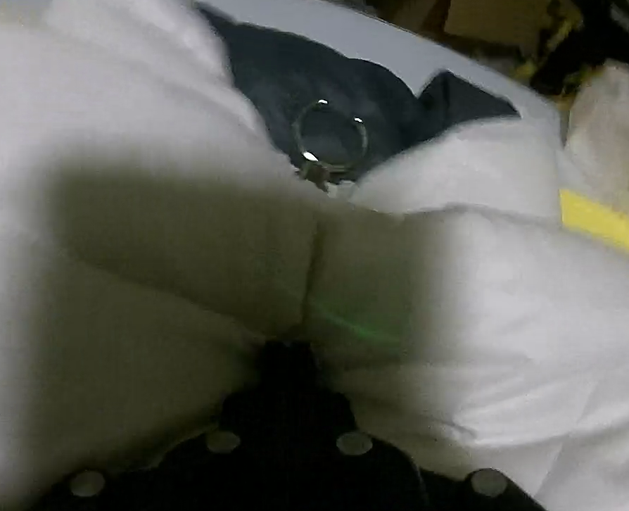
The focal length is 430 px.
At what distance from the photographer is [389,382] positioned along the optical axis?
0.12 m

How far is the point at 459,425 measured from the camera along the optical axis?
111 mm

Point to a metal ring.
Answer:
[331,136]

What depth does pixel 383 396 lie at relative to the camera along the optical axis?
0.375 feet

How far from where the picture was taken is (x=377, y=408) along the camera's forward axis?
114mm

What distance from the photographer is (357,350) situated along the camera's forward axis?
0.12m

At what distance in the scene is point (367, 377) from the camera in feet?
0.38

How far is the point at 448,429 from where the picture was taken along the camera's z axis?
0.11 m

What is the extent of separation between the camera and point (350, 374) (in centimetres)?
11.8
